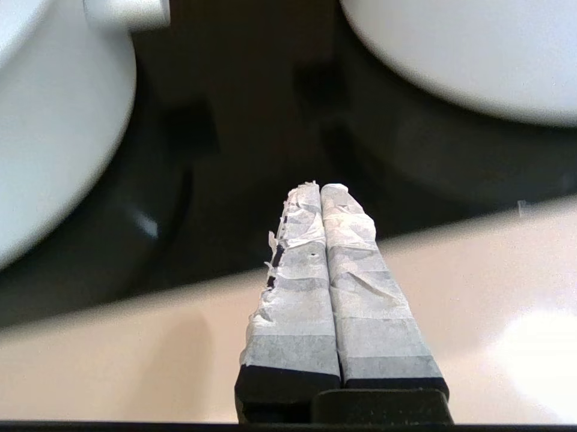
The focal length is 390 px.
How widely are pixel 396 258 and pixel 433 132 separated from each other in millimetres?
106

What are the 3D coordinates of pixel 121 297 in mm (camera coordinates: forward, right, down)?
(239, -103, 50)

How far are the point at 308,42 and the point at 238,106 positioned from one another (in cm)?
8.8

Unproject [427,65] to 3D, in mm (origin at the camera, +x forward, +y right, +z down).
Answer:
(281, 100, -108)

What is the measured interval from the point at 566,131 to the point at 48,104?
0.345m

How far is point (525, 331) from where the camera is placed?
222 mm

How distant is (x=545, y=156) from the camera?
0.274 meters

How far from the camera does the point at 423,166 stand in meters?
0.275

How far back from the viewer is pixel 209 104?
0.308m

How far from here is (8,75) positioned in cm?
19.4

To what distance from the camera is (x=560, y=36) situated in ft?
0.742

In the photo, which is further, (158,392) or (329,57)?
(329,57)

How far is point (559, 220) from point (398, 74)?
15.8 cm

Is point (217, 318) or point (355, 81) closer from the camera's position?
point (217, 318)

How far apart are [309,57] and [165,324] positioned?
236mm

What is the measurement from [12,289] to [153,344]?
101 mm

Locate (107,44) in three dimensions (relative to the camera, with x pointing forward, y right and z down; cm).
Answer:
(25.7, -11.9, -11.3)

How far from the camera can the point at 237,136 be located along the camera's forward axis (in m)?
0.294

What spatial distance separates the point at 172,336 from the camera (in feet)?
0.744

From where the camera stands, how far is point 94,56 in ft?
0.809

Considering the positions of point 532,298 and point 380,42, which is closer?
point 532,298
